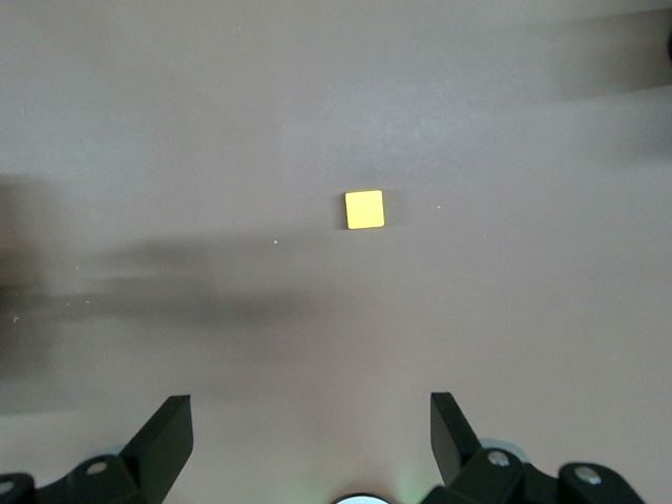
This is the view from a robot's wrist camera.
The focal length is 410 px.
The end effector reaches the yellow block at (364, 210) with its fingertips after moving 5.1 centimeters right, 7.2 centimeters up and 40.5 centimeters forward.
